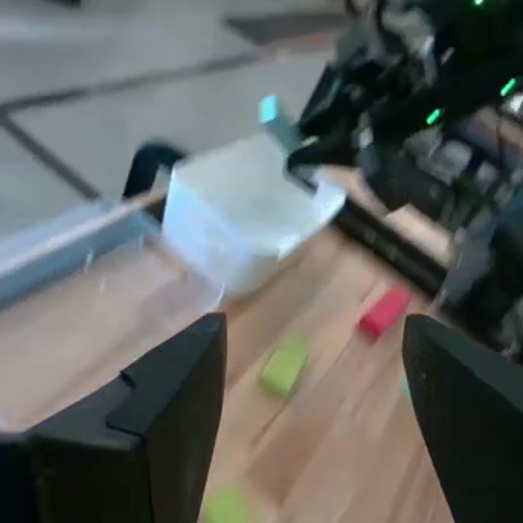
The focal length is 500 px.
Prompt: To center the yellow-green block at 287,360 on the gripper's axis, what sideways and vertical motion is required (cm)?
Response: 0.4cm left and 20.0cm down

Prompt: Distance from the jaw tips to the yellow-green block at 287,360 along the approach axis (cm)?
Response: 30.9cm

